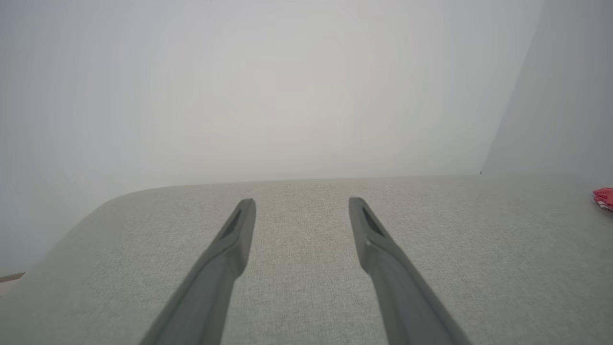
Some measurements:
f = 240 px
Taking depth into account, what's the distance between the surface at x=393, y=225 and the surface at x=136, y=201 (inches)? Roughly 17.0 in.
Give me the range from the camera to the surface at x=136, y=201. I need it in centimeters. Somewhere near 40.8 cm.
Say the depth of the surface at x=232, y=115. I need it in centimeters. Roughly 57.8 cm.
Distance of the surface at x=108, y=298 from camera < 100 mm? No.
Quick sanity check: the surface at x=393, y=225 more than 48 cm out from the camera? No.
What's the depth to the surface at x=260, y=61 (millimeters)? The surface at x=260, y=61 sits about 530 mm away.
